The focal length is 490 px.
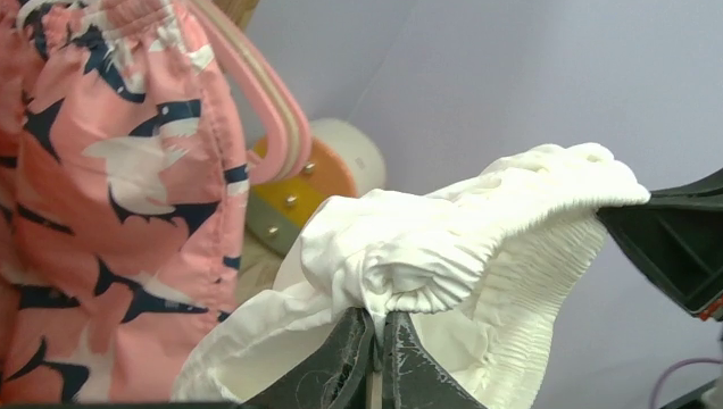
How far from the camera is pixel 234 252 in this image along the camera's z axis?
39.0cm

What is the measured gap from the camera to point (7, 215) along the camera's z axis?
0.49 meters

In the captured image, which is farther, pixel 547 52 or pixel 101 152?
pixel 547 52

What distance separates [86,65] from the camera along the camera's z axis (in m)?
0.37

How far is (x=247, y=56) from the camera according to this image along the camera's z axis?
429 millimetres

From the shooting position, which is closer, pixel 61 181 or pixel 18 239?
pixel 61 181

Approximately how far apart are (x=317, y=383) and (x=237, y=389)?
0.295 ft

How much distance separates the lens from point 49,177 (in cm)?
39.3

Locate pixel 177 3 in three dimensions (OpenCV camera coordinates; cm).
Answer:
(-12.4, -13.6, 35.3)

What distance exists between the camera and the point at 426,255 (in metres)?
0.13

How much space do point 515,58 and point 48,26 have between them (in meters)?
0.72

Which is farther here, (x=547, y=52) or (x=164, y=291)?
(x=547, y=52)

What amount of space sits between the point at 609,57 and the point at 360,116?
1.704 feet

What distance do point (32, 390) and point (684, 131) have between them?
87.5 centimetres

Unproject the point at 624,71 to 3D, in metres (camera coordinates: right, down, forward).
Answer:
(0.427, -0.217, 0.766)

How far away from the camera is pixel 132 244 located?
0.42 metres

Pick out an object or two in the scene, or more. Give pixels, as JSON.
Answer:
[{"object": "hanger", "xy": [280, 123]}]

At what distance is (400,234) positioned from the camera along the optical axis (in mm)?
133
